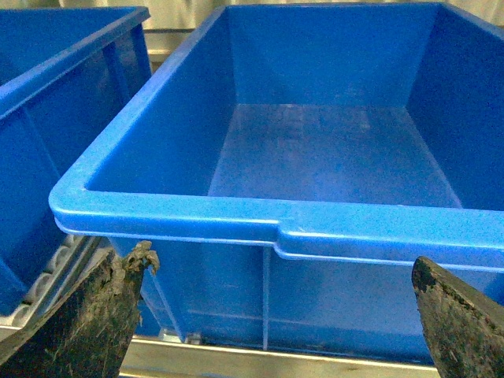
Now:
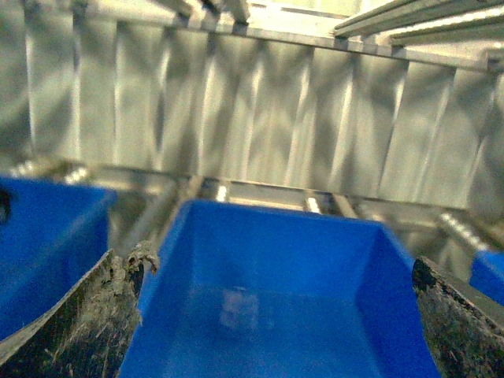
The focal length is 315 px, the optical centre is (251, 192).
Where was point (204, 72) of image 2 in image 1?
out of view
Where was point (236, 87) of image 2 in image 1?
out of view
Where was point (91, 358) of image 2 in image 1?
on the gripper
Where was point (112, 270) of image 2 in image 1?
on the gripper
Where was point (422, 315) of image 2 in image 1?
on the gripper
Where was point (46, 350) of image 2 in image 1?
on the gripper
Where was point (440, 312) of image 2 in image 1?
on the gripper
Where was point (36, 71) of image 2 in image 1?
out of view
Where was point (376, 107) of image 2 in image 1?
out of view
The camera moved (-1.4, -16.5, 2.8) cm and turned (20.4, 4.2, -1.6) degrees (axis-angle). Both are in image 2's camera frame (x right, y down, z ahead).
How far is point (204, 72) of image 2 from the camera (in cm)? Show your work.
In image 1: out of view, so can't triangulate
Estimated depth ≈ 92.0 cm
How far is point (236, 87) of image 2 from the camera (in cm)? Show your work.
In image 1: out of view, so can't triangulate
Estimated depth ≈ 92.8 cm
